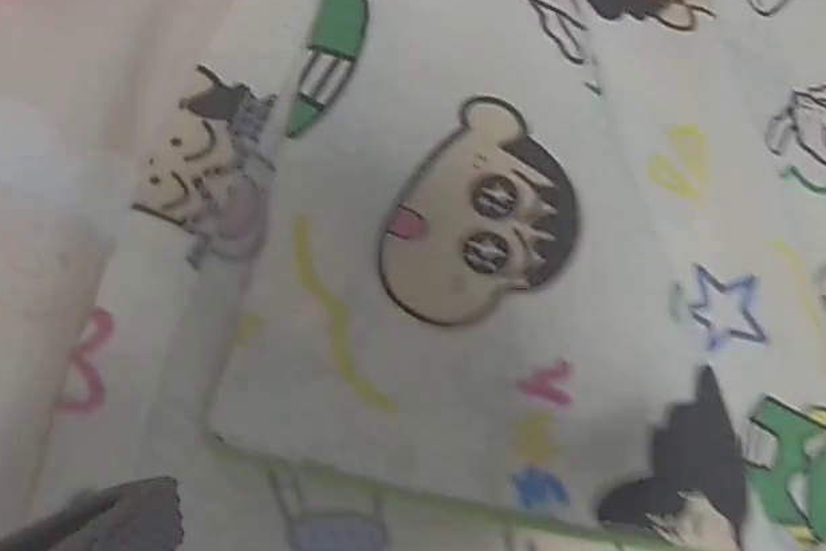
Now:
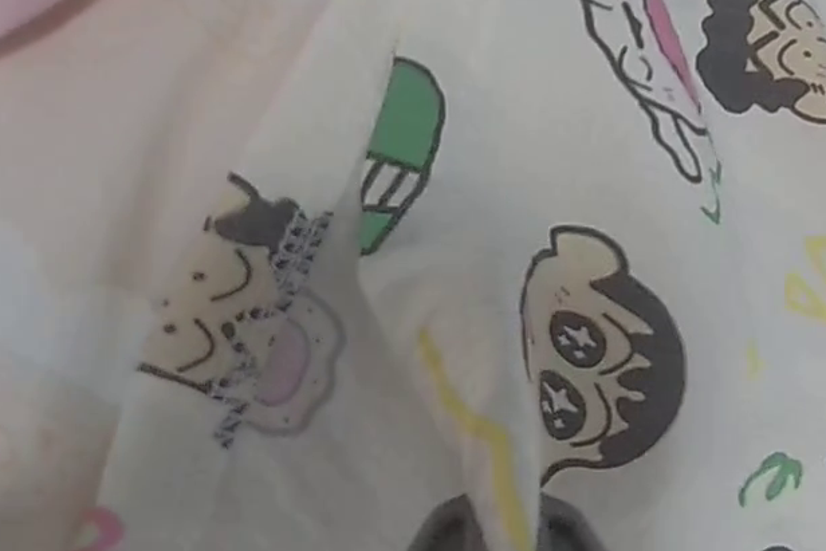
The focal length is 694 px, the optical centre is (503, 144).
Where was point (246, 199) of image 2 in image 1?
[210, 84]
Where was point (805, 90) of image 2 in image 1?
[668, 2]
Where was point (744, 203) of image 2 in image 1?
[617, 93]
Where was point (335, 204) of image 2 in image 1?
[279, 87]
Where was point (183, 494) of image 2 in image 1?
[165, 295]
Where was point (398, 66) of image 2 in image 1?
out of view
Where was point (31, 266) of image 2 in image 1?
[50, 139]
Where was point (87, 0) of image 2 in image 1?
out of view
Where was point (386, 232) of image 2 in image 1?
[311, 109]
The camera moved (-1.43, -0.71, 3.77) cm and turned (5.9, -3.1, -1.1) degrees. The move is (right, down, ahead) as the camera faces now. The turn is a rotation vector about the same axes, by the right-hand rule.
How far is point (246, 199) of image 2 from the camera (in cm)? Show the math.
Same point in image 1: (210, 84)
Lens distortion: too large to triangulate
Depth ≈ 10.0 cm
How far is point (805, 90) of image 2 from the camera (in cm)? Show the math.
Same point in image 1: (668, 2)
Lens distortion: too large to triangulate
Depth ≈ 17.2 cm
